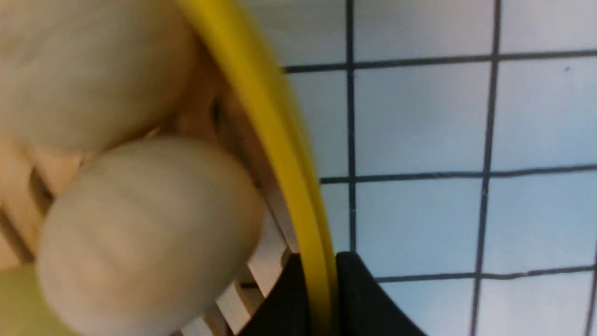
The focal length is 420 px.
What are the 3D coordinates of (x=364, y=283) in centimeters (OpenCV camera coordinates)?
(1.3, 2.4, 9.6)

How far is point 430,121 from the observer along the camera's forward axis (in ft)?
0.48

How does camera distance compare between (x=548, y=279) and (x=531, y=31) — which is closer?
(x=531, y=31)

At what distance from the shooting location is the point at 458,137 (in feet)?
0.48

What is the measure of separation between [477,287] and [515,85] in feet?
0.25

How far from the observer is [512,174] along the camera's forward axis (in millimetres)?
153

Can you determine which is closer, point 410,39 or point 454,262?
point 410,39

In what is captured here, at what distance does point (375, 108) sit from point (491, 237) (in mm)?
66

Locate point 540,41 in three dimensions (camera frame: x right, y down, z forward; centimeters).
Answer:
(7.8, -4.5, 14.2)

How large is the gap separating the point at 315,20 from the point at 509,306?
0.423ft

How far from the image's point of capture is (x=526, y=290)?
0.16 meters

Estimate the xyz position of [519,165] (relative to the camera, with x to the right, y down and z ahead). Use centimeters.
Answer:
(7.6, -0.3, 15.2)

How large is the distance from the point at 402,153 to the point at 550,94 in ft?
0.18

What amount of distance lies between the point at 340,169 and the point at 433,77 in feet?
0.14

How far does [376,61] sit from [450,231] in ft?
0.22

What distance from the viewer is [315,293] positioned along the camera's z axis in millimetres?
87

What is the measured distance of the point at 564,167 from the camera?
0.503 ft

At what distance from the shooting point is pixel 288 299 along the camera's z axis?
0.292 feet

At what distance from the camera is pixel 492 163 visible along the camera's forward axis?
152 millimetres

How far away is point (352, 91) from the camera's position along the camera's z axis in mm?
144
